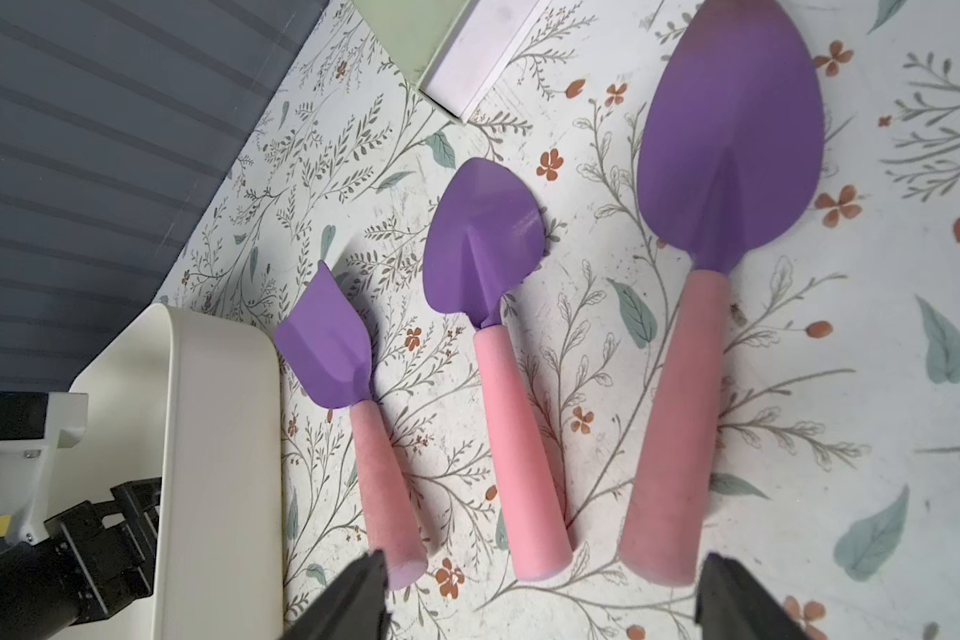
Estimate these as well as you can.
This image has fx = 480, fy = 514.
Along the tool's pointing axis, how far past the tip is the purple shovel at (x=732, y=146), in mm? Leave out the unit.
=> 142
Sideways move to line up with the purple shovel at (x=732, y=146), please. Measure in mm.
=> right by 74
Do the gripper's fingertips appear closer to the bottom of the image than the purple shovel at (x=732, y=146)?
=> yes
